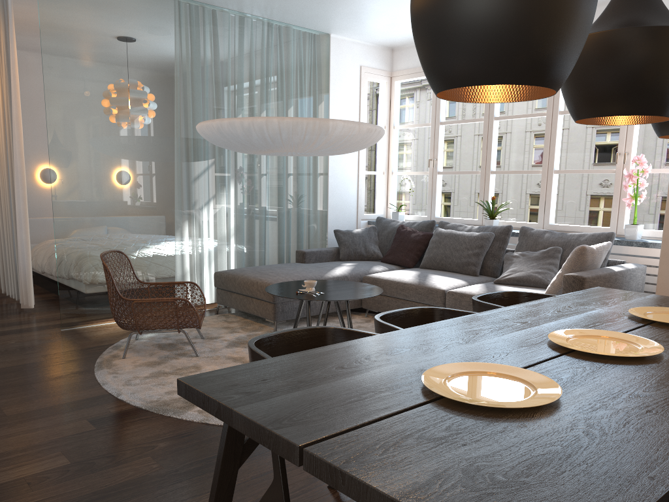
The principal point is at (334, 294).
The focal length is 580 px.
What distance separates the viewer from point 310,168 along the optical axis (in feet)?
20.3

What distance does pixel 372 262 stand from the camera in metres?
5.92

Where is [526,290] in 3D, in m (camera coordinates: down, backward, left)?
(-0.03, -4.42, -1.47)

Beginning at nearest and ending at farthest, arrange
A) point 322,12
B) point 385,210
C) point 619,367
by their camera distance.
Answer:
point 619,367 < point 322,12 < point 385,210

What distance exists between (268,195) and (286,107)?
915 mm

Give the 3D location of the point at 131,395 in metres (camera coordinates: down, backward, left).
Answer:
(0.58, -3.29, 1.15)

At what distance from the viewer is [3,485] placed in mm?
2303

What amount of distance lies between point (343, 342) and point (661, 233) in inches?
155

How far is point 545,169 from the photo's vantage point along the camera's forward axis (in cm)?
547

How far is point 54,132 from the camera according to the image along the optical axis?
4.50 m

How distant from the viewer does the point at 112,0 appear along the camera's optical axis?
463 centimetres

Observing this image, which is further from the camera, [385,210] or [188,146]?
[385,210]

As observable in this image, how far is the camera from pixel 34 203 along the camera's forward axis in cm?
747

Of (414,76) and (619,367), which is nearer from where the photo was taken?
(619,367)

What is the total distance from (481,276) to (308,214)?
206cm

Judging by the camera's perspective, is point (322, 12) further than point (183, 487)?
Yes

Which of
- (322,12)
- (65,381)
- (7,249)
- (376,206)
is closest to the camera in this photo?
(65,381)

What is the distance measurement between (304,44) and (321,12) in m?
0.59

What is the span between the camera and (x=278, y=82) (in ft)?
18.9

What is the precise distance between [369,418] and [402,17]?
5135 millimetres

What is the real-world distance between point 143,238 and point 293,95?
2.15m

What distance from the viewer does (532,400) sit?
4.62 feet

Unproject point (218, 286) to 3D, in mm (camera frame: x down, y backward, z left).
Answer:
(-72, -5334, 1071)
